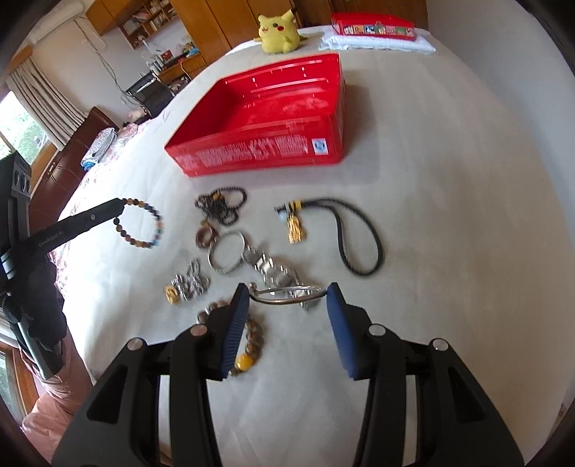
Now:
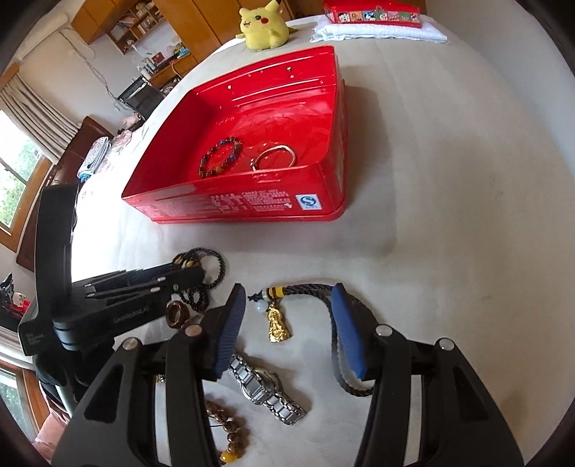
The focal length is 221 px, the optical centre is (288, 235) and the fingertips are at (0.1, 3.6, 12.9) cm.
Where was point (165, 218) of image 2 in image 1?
[199, 170]
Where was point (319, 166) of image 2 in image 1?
[329, 119]
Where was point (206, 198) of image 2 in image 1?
[245, 143]
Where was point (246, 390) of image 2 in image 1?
[268, 279]
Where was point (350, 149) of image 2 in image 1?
[347, 123]
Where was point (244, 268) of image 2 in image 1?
[269, 195]
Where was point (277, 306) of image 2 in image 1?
[296, 215]
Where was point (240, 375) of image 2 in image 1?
[264, 268]
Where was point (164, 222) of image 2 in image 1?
[196, 174]
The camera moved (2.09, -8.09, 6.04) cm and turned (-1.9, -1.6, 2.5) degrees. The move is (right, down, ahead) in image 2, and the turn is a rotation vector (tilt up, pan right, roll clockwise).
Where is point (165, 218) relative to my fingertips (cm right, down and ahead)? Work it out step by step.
Same point in image 1: (199, 170)
Lens distortion: too large to triangulate
Depth by eye ≈ 23.4 cm
Right of the camera ≈ -14.7 cm
Down from the camera ≈ -2.0 cm
Offset = (right, down, depth) - fingertips = (-14.7, -2.0, 23.4) - (0.1, 3.6, 12.9) = (-14.8, -5.6, 10.5) cm
Would closing now pinch that exact spot? no
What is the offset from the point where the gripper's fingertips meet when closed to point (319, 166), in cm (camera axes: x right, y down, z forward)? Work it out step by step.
Same point in image 1: (329, 119)
Lens distortion: too large to triangulate
Depth by eye ≈ 12.3 cm
Right of the camera ≈ 1.8 cm
Down from the camera ≈ -4.0 cm
Offset = (right, down, depth) - fingertips = (1.8, -4.0, 12.3) - (0.1, 3.6, 12.9) = (1.7, -7.6, -0.6) cm
Would closing now pinch that exact spot? no
